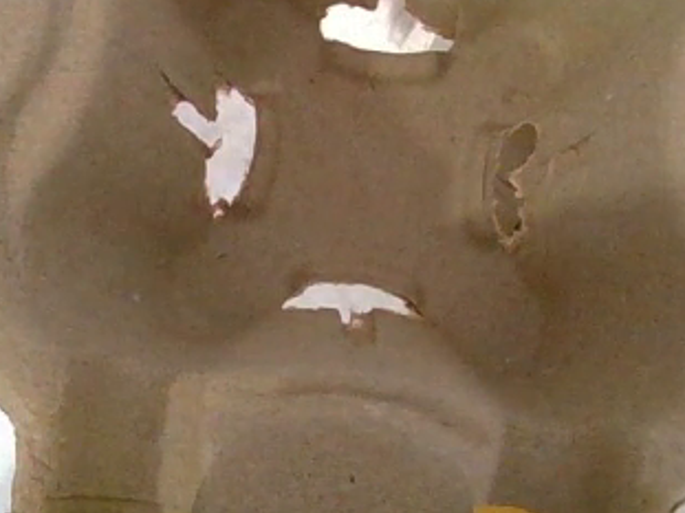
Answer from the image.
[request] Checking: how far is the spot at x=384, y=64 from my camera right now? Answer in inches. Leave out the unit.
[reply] 5.6
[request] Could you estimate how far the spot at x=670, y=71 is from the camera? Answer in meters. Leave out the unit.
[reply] 0.108
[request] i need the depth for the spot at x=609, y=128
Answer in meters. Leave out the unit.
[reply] 0.119
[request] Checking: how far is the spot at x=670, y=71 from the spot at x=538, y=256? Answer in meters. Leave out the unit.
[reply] 0.035
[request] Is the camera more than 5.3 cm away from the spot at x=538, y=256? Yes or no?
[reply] yes
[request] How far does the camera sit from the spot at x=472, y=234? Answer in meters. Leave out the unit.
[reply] 0.138
